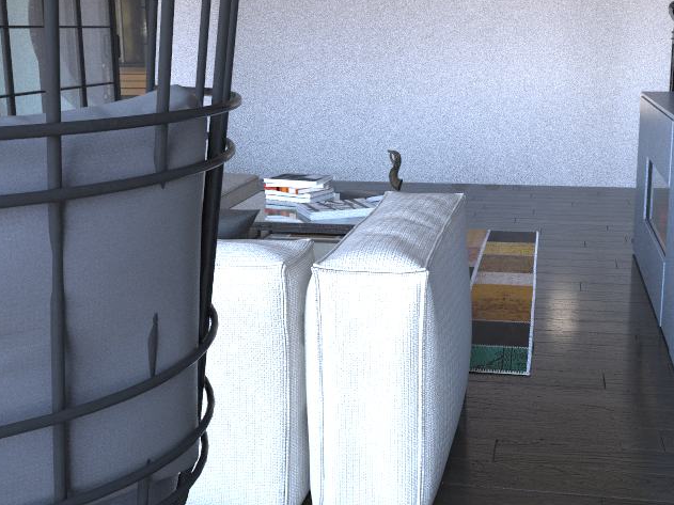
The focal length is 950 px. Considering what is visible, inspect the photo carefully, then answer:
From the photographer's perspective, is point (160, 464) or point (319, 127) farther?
point (319, 127)

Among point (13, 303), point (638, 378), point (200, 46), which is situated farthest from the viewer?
point (638, 378)

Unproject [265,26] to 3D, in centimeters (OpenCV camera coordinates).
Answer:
(-55, -174, 729)

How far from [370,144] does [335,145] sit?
272 mm

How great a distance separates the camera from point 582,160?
6.99 metres

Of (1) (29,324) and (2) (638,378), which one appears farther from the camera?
(2) (638,378)

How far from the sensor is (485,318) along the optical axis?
12.6ft

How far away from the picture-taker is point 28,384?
34.9 inches

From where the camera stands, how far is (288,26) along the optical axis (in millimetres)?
7251

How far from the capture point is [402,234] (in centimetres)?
238

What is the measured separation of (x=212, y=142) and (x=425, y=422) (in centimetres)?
129

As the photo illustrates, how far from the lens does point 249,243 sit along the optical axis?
2277 millimetres

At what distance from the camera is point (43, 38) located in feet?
18.5

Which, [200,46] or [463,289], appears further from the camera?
[463,289]

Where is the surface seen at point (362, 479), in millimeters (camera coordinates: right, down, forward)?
(59, 524, 2187)

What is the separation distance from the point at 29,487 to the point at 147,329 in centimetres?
18

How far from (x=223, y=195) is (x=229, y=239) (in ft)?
8.48

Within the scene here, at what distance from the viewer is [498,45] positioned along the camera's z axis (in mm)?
6937

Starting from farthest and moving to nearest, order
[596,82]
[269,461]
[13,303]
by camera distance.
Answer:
[596,82], [269,461], [13,303]

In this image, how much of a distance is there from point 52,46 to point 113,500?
500 millimetres

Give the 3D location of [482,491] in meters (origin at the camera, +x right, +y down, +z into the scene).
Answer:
(0.37, 0.61, 2.43)

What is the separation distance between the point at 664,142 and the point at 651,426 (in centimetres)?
137

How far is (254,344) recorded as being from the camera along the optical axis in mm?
2189
